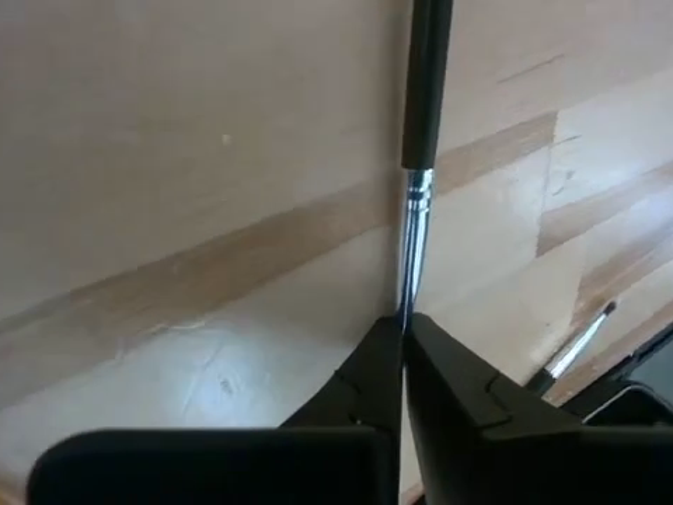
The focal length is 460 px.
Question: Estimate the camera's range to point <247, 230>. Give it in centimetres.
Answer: The depth is 7.6 centimetres.

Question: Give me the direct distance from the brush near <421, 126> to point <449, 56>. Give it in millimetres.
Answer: My estimate is 14 millimetres.

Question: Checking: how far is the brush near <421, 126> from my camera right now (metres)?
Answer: Roughly 0.077 metres.

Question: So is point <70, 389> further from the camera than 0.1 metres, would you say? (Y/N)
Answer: N

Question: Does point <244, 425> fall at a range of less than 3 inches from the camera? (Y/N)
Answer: N

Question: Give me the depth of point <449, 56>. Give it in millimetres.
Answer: Point <449, 56> sits about 79 millimetres away.

